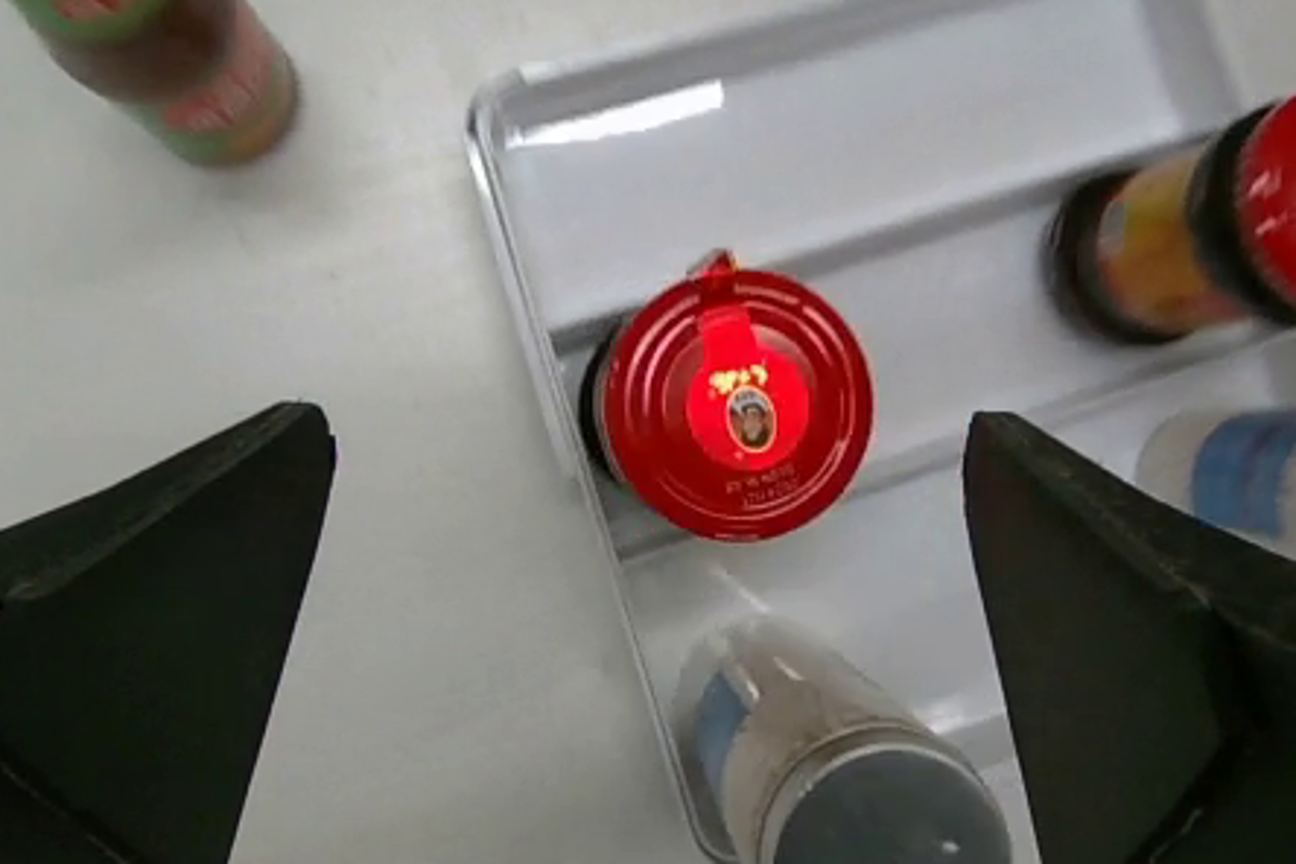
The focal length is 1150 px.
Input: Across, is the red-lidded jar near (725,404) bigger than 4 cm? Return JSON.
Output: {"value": true}
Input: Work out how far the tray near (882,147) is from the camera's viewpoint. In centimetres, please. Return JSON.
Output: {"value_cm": 43.0}
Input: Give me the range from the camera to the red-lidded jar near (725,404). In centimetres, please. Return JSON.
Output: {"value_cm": 27.4}
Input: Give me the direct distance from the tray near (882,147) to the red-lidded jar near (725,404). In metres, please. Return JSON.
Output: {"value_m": 0.188}
